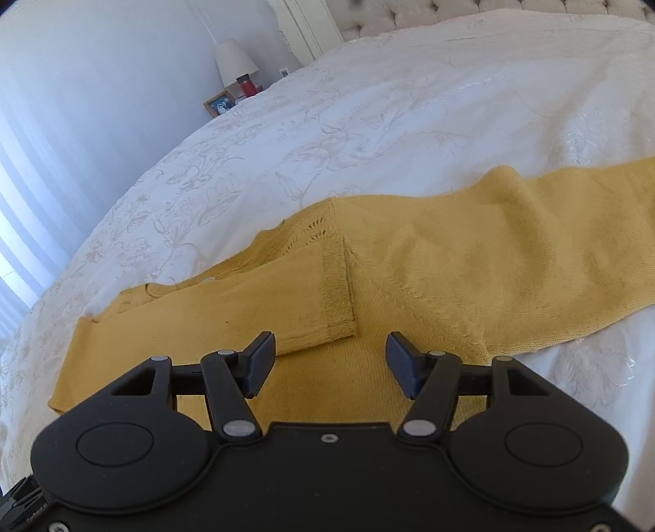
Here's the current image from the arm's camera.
Along the viewing direction, how far away is the spot at pixel (165, 183)?

About 57.2 cm

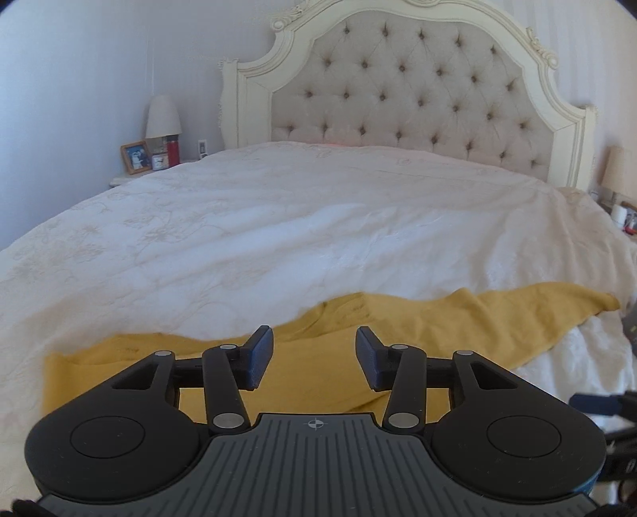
Along the viewing direction, how far away is the spot at pixel (518, 183)?

About 77.8 cm

